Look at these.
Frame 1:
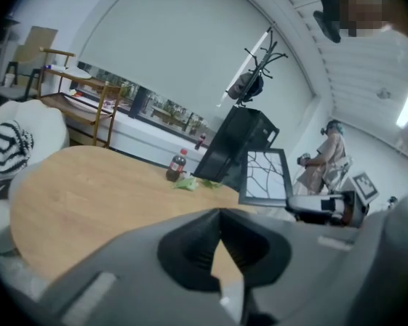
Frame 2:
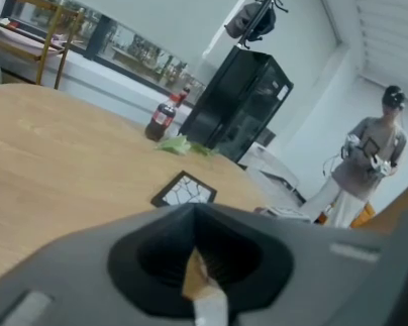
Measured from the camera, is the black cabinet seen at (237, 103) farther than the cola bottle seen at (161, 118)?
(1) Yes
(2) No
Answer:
1
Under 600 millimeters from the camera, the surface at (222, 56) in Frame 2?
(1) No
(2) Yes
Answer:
1
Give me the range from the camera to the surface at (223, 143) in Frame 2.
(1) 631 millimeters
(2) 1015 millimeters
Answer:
2
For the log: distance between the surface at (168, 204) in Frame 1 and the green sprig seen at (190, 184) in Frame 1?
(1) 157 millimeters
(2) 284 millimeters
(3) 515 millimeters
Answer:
1
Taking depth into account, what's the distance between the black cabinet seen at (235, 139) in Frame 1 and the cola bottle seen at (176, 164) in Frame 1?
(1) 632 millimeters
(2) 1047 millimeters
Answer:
1
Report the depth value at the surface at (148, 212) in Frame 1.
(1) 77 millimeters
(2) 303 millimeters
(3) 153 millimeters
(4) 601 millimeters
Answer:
2
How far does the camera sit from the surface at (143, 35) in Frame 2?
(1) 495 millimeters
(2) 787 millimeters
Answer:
2
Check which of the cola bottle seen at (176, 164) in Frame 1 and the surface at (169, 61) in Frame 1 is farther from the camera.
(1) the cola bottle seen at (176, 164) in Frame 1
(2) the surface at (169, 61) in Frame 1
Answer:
2
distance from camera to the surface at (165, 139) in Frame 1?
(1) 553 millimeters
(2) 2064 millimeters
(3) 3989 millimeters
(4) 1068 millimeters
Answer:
4
